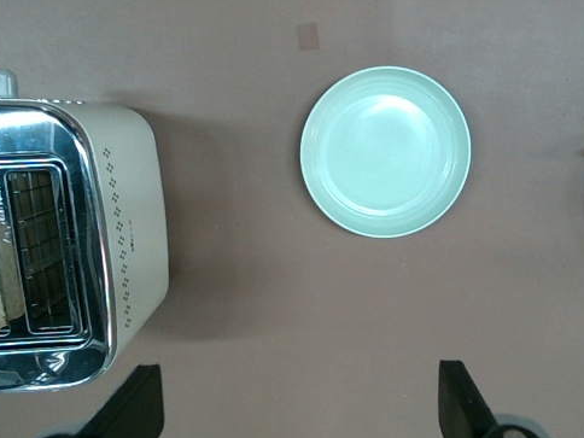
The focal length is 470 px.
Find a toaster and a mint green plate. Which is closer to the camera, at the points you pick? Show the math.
Toaster: at (65, 171), depth ≈ 37.1 cm
Mint green plate: at (386, 142), depth ≈ 55.8 cm
Depths: 37.1 < 55.8
Closer: toaster
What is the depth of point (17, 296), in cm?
39.0
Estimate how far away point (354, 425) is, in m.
0.627
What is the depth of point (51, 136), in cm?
36.6
